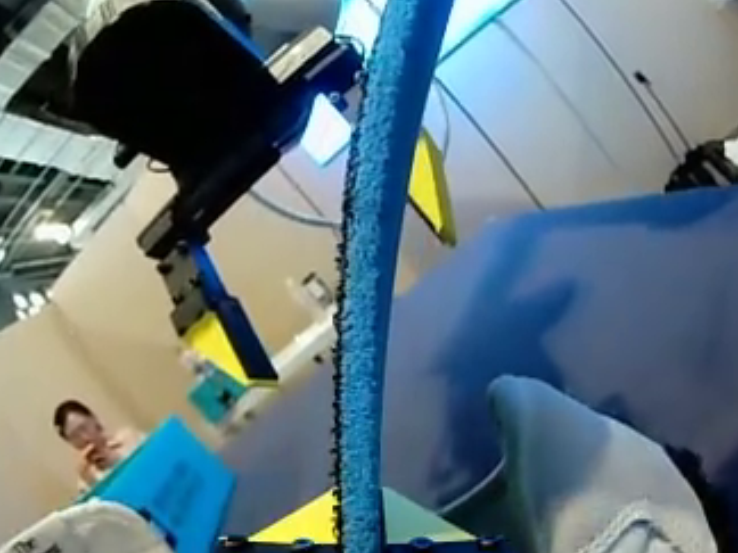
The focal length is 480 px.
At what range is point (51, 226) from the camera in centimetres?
603.2

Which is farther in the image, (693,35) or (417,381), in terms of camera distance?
(693,35)

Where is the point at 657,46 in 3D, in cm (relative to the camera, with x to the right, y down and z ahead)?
(146.1, -119.8, 193.7)

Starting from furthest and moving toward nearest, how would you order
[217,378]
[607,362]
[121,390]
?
[121,390] → [217,378] → [607,362]

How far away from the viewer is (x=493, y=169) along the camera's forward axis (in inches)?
82.88

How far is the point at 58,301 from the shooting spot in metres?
2.44

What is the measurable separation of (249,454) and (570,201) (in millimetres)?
1907

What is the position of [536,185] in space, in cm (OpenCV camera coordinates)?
(77.4, -42.9, 211.9)

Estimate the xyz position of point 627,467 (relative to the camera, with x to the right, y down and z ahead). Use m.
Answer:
(0.056, 0.040, 0.088)

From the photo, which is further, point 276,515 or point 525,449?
point 276,515

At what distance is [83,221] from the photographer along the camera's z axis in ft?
20.65

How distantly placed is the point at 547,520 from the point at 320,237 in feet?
7.12

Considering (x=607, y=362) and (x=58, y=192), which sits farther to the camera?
(x=58, y=192)

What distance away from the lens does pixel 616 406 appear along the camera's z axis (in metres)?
0.25

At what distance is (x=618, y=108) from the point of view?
79.77 inches

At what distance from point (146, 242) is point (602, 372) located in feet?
0.92

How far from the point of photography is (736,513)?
0.13 meters

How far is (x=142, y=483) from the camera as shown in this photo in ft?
1.55

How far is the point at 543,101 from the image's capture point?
2.04 m

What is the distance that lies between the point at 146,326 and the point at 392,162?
2.63 m

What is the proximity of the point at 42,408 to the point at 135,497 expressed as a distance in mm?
2186

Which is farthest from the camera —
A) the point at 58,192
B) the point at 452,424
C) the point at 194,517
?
the point at 58,192

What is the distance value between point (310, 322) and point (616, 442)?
7.328ft
